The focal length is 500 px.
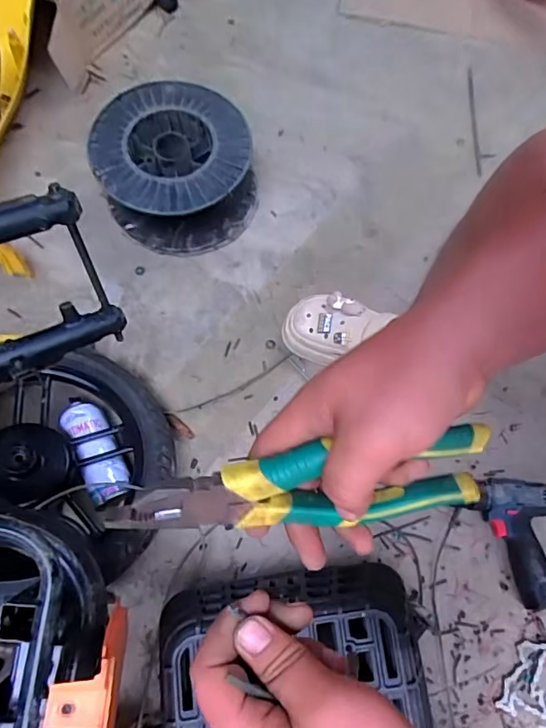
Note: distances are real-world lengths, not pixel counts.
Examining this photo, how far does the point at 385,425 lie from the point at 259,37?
52.01 inches

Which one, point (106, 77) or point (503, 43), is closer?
point (106, 77)

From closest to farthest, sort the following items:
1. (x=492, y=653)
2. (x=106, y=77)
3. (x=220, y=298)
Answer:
(x=492, y=653) < (x=220, y=298) < (x=106, y=77)

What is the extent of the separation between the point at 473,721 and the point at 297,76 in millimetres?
1309

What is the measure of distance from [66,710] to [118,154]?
84.5 centimetres

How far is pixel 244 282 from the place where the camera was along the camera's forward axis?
0.97 metres

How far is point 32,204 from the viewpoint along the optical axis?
1.842ft

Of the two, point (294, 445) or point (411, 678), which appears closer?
point (294, 445)

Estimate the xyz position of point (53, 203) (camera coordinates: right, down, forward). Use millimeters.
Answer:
(-220, -157, 567)

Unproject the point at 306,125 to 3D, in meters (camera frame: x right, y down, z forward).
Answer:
(0.077, -0.498, 1.173)

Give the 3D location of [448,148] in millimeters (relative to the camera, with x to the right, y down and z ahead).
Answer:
(395, -468, 1183)

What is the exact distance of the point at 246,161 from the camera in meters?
0.95

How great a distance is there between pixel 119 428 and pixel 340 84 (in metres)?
0.94

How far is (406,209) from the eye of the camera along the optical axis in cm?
107.3

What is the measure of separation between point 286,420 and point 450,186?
39.46 inches

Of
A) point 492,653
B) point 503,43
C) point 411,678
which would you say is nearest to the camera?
point 411,678

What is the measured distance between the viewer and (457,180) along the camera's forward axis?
3.649 feet

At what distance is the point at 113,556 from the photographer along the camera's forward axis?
668 millimetres

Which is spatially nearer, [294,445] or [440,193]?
[294,445]

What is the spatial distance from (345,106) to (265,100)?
18.5 centimetres

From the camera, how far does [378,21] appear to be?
1.39m

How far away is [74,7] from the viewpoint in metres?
1.17

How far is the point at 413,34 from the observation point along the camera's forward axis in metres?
1.36
